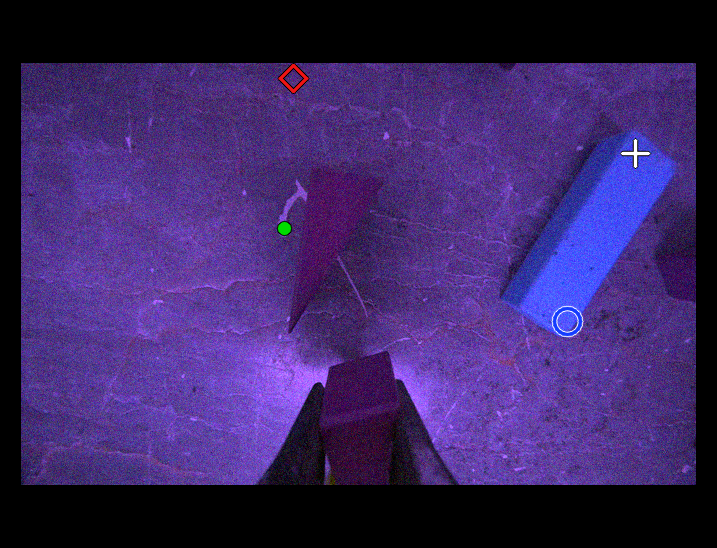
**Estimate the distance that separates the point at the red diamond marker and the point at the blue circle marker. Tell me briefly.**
About 16.2 centimetres, straight-line.

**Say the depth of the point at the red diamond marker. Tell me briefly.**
10.4 centimetres.

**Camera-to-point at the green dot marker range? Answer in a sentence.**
The depth is 11.1 centimetres.

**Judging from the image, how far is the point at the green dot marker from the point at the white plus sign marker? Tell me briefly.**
About 15.8 centimetres apart.

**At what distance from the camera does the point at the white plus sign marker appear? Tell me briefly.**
Depth: 10.1 centimetres.

